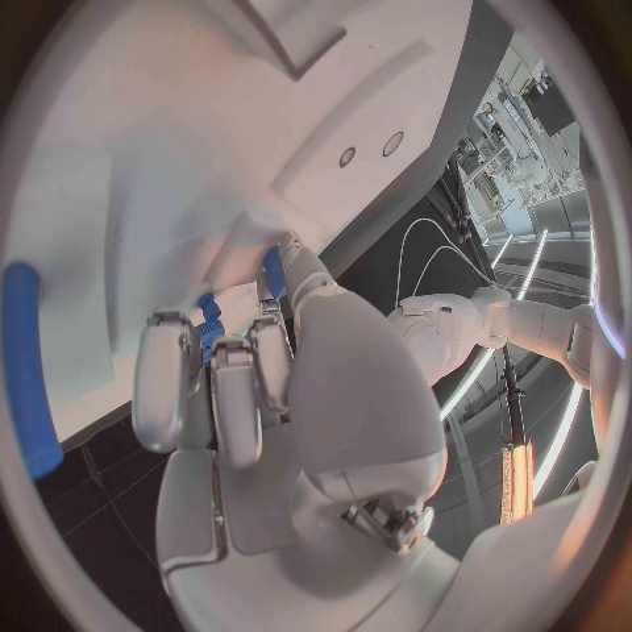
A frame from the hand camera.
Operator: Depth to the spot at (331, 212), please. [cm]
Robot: 15.5 cm.
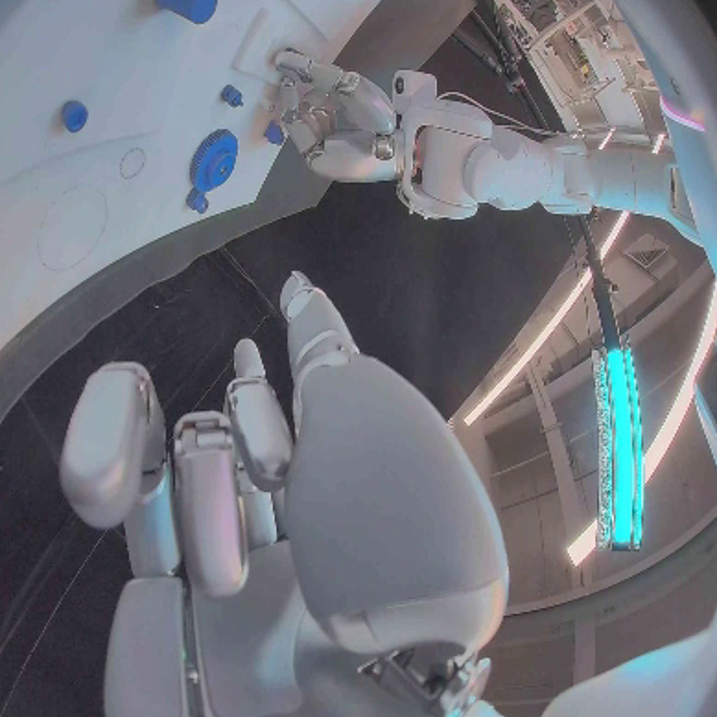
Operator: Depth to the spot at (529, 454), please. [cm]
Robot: 248.6 cm.
